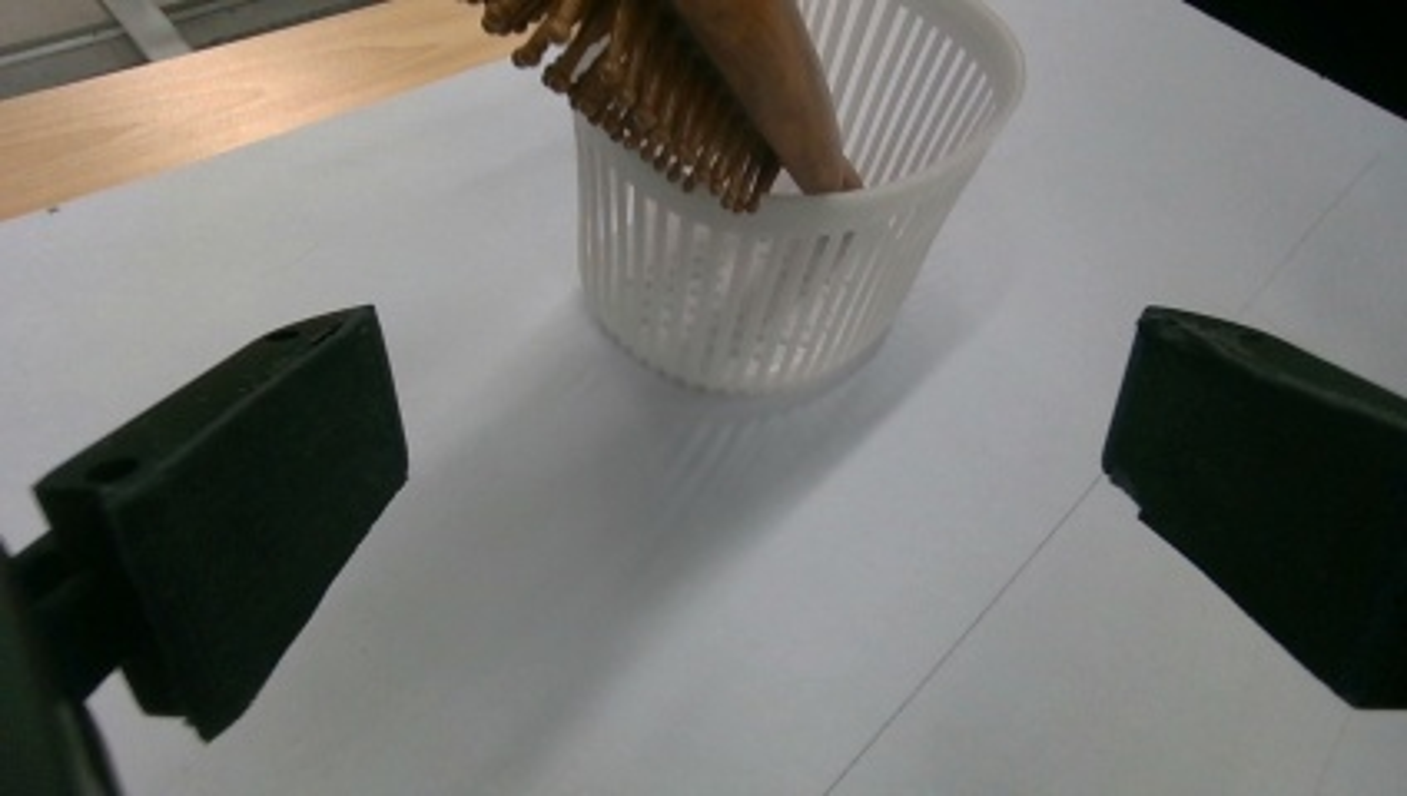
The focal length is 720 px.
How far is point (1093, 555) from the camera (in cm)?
22.9
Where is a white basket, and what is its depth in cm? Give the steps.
Location: (744, 300)
Endpoints: (588, 306), (1024, 79)
Span in pixels = √((1024 - 588)² + (306 - 79)²) = 492 px
Real span ≈ 14.6 cm
Depth = focal length · real span / span in pixels = 720 · 14.6 / 492 = 21.4 cm
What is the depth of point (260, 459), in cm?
6.5
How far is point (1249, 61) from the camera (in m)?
0.435
